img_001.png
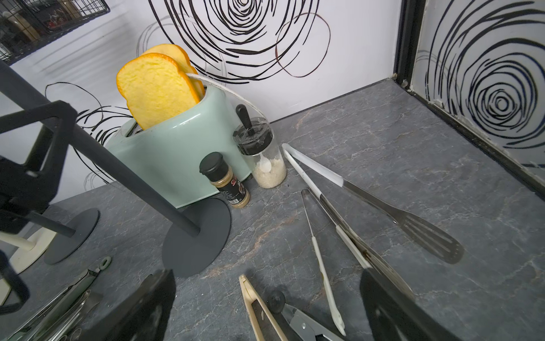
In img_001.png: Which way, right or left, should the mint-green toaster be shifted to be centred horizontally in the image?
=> right
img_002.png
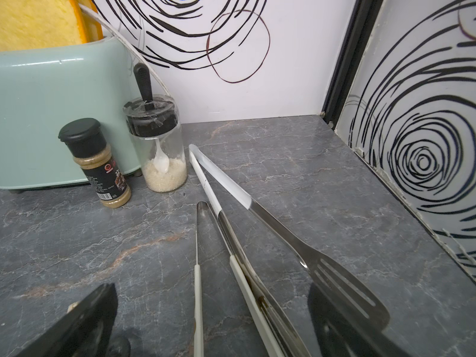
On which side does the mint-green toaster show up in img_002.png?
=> left
